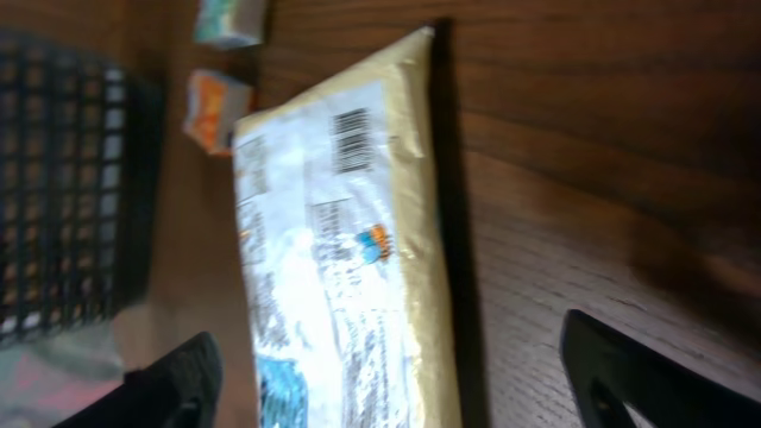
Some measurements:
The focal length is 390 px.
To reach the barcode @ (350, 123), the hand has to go left.
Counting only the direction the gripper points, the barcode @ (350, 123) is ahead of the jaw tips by 8.6cm.
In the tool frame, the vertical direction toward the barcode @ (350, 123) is up.
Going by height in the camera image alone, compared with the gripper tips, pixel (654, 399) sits lower.
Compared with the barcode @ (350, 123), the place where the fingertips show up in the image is lower.
